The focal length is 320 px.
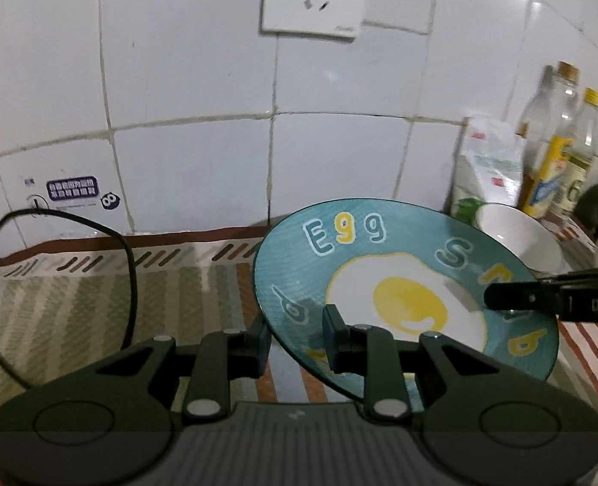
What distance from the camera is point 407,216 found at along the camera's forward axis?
0.251 metres

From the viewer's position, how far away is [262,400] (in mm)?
202

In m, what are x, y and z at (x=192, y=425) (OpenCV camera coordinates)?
(-0.021, 0.037, 0.054)

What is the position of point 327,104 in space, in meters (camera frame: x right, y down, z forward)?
(0.028, -0.131, 0.282)

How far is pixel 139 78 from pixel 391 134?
0.254 metres

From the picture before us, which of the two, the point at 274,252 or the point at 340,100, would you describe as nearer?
the point at 274,252

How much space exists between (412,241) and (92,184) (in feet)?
0.996

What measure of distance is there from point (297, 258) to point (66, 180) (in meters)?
0.250

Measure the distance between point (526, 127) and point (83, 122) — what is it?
0.523 m

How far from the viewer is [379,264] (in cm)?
22.4

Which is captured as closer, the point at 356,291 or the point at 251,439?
the point at 251,439

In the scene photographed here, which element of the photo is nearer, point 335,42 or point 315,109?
point 335,42

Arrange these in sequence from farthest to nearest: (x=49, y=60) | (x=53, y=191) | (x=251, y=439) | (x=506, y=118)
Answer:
(x=506, y=118), (x=53, y=191), (x=49, y=60), (x=251, y=439)

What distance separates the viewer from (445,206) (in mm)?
406

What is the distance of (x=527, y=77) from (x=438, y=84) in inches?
6.29

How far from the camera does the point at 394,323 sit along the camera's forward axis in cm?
18.0

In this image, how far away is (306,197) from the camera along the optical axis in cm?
34.5

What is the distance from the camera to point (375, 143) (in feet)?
1.053

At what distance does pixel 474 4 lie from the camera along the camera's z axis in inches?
8.99

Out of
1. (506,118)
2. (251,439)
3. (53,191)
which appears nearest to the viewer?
(251,439)

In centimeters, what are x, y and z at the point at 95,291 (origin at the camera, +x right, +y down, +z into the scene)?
(-19.0, 4.6, 25.3)

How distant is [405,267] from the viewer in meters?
0.224

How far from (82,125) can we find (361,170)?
290 millimetres
